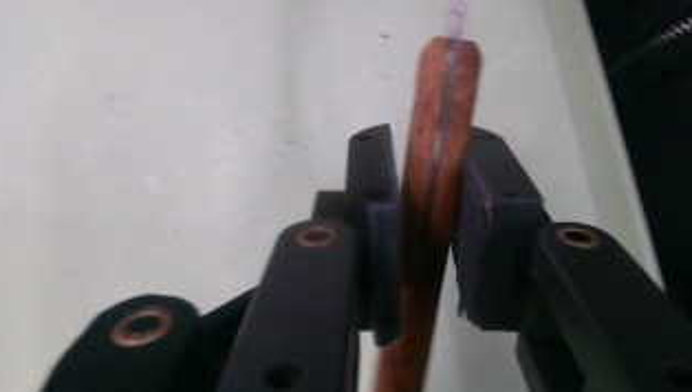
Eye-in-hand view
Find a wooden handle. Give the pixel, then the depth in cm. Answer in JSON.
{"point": [428, 221], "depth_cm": 9.1}
